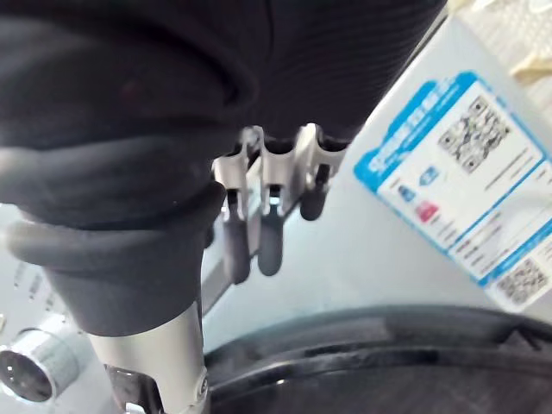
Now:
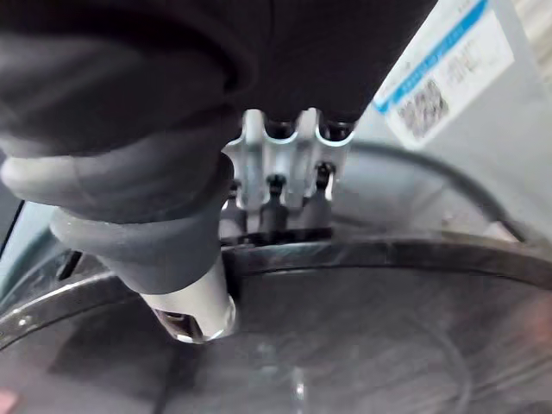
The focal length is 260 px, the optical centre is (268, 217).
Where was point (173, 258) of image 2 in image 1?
on the gripper
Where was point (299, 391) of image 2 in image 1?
out of view
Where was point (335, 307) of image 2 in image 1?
out of view
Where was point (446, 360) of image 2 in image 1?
out of view
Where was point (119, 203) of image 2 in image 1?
on the gripper
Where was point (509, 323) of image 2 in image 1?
out of view
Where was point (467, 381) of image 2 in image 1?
out of view
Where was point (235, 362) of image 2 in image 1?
out of view
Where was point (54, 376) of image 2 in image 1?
out of view
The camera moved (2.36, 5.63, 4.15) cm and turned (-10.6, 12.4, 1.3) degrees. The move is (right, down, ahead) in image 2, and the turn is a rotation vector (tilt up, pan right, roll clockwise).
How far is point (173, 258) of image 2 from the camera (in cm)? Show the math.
Match in image 1: it moves with the camera, so can't triangulate
Depth by eye: about 7.7 cm
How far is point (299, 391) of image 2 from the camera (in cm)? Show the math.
Match in image 1: out of view, so can't triangulate
Depth by eye: about 17.7 cm
